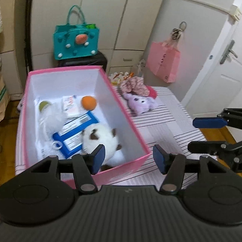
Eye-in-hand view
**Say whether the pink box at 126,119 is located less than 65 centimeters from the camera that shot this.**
Yes.

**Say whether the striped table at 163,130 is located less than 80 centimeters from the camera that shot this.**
Yes.

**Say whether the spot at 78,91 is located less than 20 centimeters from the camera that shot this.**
No.

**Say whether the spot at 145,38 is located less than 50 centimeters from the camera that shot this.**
No.

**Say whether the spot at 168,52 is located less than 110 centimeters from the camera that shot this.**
Yes.

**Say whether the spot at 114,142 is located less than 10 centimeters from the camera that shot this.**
No.

